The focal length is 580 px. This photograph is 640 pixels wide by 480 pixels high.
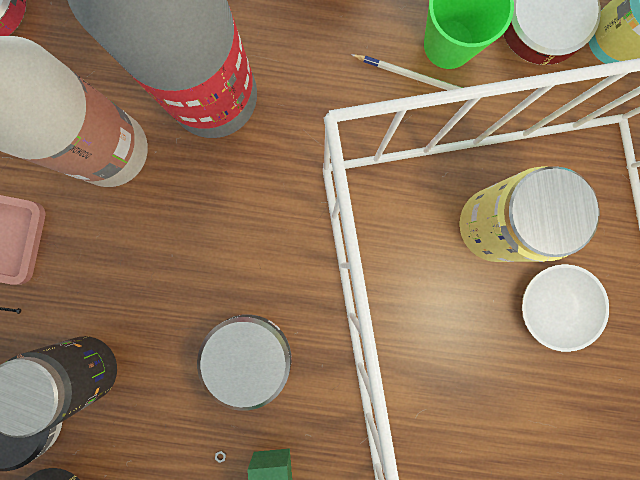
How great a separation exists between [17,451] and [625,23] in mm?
661

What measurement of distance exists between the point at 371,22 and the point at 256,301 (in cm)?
29.7

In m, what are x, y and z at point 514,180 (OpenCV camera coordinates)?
(0.148, -0.045, 0.440)

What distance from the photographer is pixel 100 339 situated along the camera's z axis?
56.0 centimetres

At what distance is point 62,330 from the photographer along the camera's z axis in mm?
561

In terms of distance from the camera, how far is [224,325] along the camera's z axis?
527 millimetres

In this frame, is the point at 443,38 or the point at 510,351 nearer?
the point at 443,38

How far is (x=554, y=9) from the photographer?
53.9cm

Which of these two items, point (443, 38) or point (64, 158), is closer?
point (64, 158)

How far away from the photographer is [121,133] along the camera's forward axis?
1.617ft

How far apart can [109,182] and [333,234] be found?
0.711 ft

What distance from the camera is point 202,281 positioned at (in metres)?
0.563

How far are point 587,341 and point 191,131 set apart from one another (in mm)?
421

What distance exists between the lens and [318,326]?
22.09 inches

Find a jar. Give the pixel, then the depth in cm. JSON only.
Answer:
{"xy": [531, 216], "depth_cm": 42.0}

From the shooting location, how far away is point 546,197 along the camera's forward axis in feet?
1.381

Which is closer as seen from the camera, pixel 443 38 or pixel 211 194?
pixel 443 38

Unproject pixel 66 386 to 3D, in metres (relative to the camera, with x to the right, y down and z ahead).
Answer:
(-0.197, 0.114, 0.449)
